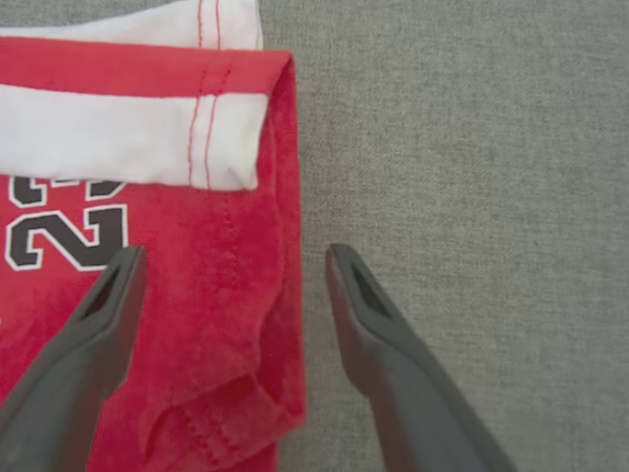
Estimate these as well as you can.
Input: Say the depth of the spot at pixel column 74, row 214. Answer in a sentence.
Output: The spot at pixel column 74, row 214 is at a depth of 11 cm.
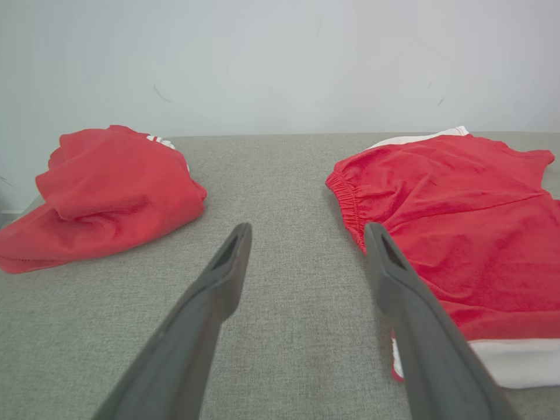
Input: Say the depth of the spot at pixel column 480, row 231. Answer in a sentence.
Output: The spot at pixel column 480, row 231 is at a depth of 21 cm.
